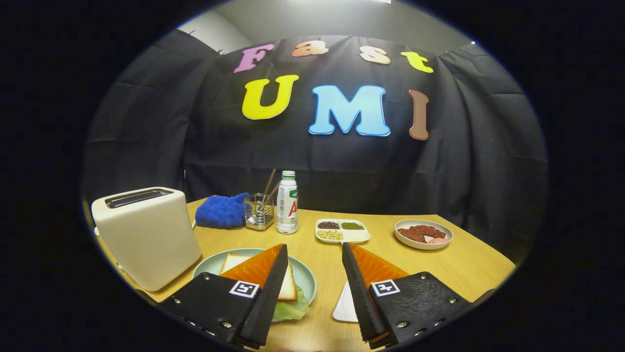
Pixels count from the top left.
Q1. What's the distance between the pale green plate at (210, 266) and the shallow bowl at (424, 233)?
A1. About 0.582 m

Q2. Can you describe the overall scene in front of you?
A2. A light wooden table is set with food and kitchen items, including a toaster on the left and a plate with bread and lettuce near the gripper. Behind it hangs a black cloth with large colourful letters on it. The gripper's two fingers, with orange inner parts and black-and-white markers, reach in from the bottom.

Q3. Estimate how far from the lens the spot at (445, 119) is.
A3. About 0.566 m

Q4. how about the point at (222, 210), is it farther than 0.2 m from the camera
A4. Yes

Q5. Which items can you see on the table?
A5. There is a toaster, a blue cloth item, a metal mesh holder, a white bottle, a divided dish, a dish of reddish food, a plate with bread and lettuce, and a white object partly hidden by the gripper.

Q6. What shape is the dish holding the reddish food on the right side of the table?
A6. Round

